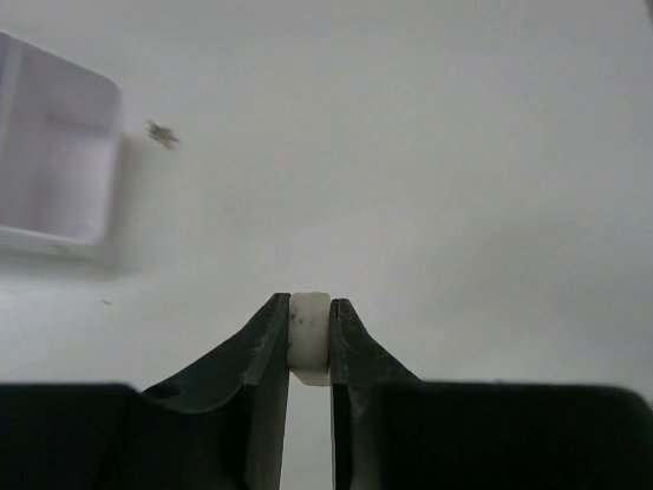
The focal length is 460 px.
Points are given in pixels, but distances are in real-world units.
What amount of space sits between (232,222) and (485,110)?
27.5 cm

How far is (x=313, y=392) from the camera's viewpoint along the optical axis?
1.106 ft

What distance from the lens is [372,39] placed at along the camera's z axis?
41.0 centimetres

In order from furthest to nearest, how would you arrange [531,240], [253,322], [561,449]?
1. [531,240]
2. [253,322]
3. [561,449]

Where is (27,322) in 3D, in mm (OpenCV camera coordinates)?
(-182, 48, 278)

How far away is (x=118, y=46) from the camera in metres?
0.326

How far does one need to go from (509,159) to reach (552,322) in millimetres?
162

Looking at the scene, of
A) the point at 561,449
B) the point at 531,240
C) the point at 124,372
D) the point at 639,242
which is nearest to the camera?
the point at 561,449

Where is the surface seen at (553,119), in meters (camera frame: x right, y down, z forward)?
(0.237, -0.131, 0.482)

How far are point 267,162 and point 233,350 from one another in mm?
272

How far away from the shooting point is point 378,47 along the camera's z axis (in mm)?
412

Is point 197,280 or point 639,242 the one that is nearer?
point 197,280

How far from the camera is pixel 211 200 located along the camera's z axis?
1.094 feet

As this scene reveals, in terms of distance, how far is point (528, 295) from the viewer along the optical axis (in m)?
0.430

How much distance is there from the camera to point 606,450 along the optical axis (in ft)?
0.101

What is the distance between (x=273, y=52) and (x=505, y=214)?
0.836 feet

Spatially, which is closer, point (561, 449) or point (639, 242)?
point (561, 449)

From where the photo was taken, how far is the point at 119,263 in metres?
0.303

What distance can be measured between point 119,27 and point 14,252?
17.2 centimetres

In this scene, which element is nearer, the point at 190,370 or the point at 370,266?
the point at 190,370

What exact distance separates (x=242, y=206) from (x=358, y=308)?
0.391 ft

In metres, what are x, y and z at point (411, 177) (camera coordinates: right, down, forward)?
(0.074, -0.058, 0.402)

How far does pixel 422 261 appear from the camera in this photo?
392 millimetres
